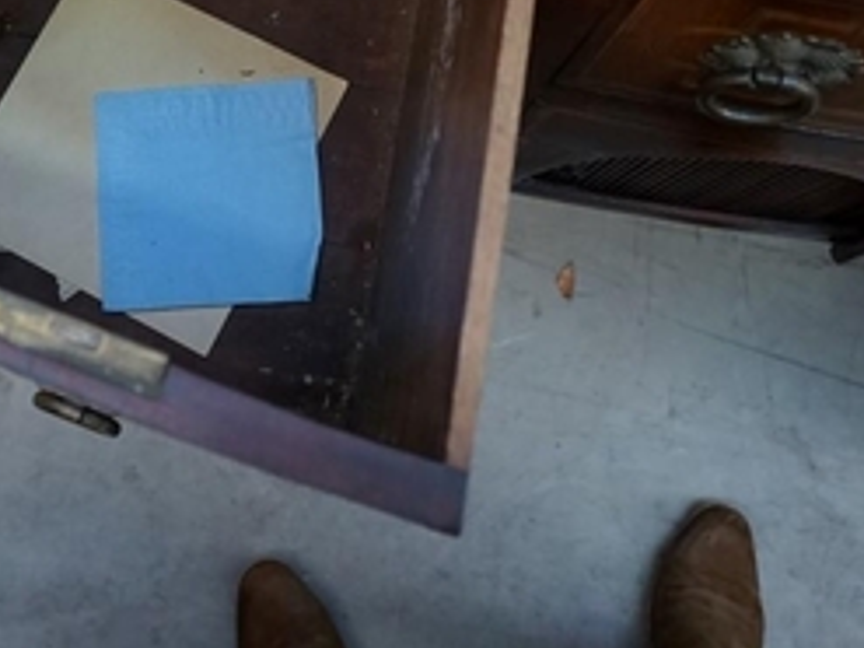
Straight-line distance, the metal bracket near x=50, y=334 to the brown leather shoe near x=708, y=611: 0.72m.
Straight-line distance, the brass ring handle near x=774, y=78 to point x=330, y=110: 0.27m.
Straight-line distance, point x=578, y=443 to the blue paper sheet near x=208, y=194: 0.51m.
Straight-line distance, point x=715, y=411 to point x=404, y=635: 0.29m.
